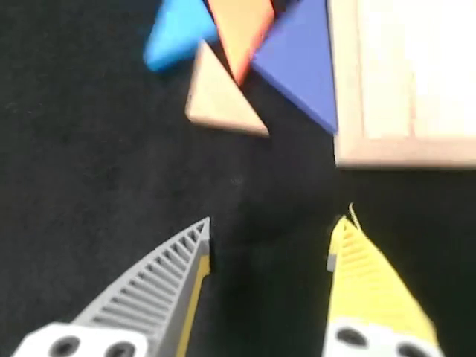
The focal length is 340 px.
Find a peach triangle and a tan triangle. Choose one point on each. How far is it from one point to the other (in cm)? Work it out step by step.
Peach triangle: at (243, 21), depth ≈ 14.8 cm
Tan triangle: at (217, 104), depth ≈ 14.4 cm
Difference across the image ≈ 3.8 cm
Depth difference = 14.8 - 14.4 = 0.4 cm
Total distance = √(difference across the image² + depth difference²) = √(3.8² + 0.4²) = 3.8 cm
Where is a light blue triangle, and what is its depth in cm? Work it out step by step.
Pixel: (184, 22)
Edges: (147, 42), (209, 14)
Span in pixels = √((209 - 147)² + (42 - 14)²) = 68 px
Actual span ≈ 3.2 cm
Distance = focal length · actual span / span in pixels = 340 · 3.2 / 68 = 16.0 cm
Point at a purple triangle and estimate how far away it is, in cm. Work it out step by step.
Pixel: (293, 59)
Edges: (259, 71), (331, 65)
Span in pixels = √((331 - 259)² + (71 - 65)²) = 72 px
Actual span ≈ 3.1 cm
Distance = focal length · actual span / span in pixels = 340 · 3.1 / 72 = 14.6 cm
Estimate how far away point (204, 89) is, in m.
0.146
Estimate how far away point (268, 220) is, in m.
0.144
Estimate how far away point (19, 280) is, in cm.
14.5
